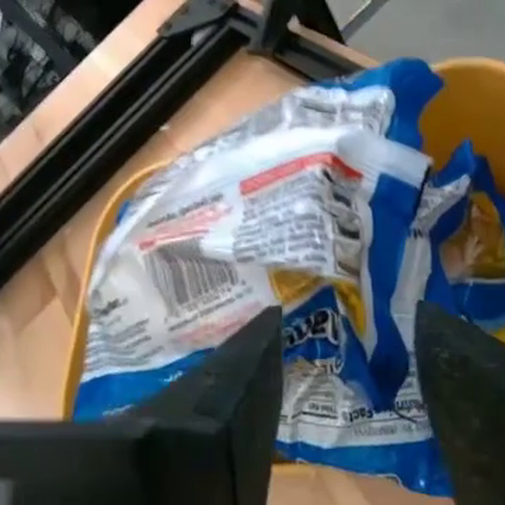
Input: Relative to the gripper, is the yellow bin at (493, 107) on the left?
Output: No
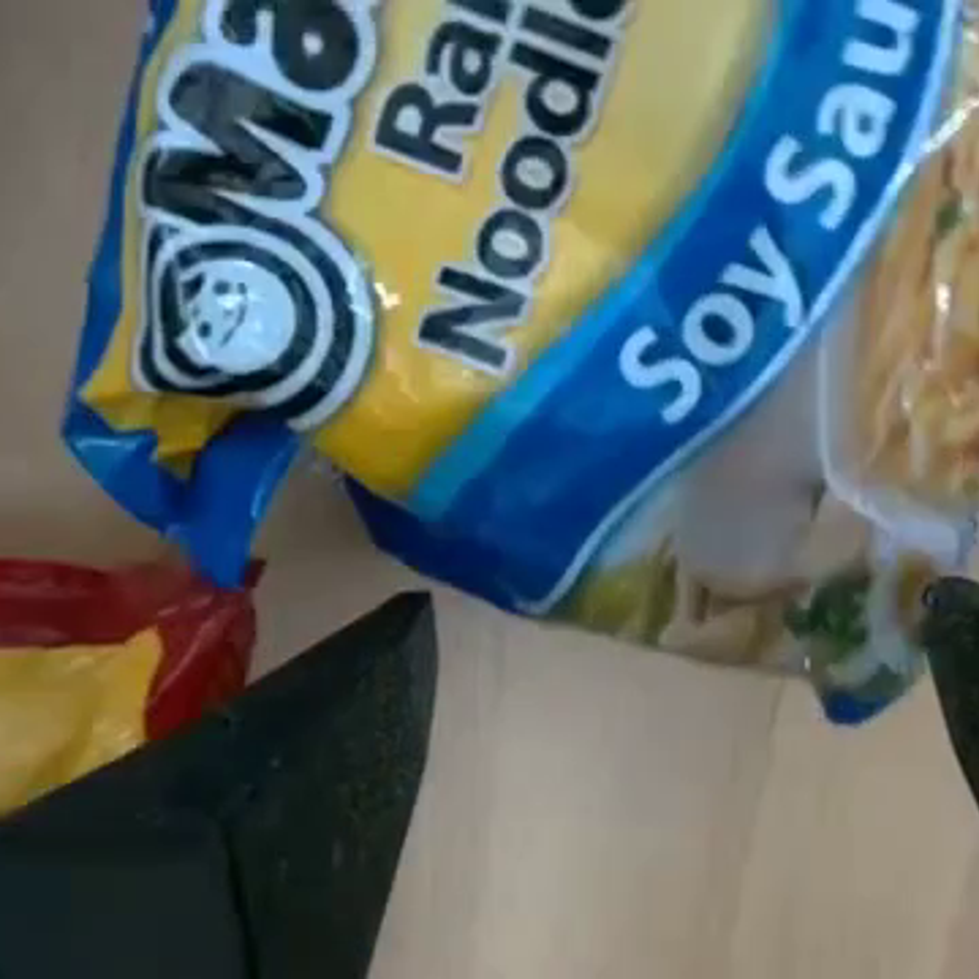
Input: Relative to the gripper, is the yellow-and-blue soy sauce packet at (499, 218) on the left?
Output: Yes
